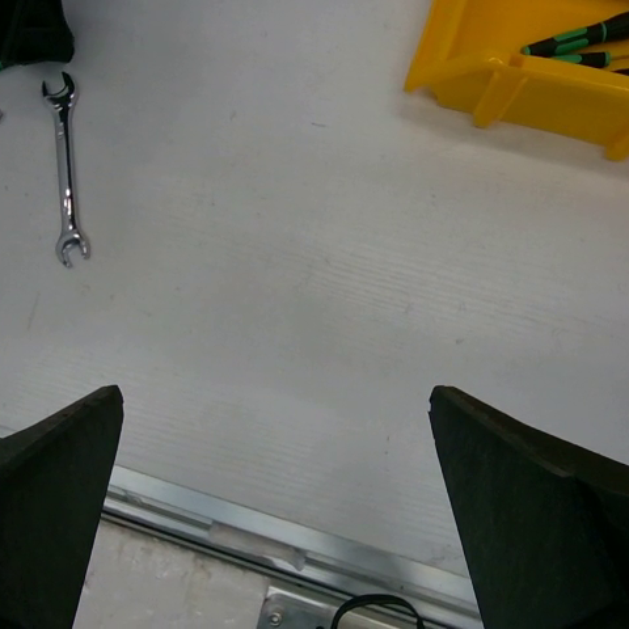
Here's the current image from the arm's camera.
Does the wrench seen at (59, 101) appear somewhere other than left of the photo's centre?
no

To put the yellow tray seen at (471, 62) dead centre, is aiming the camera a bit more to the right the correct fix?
yes

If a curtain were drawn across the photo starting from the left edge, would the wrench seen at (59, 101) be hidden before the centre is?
yes

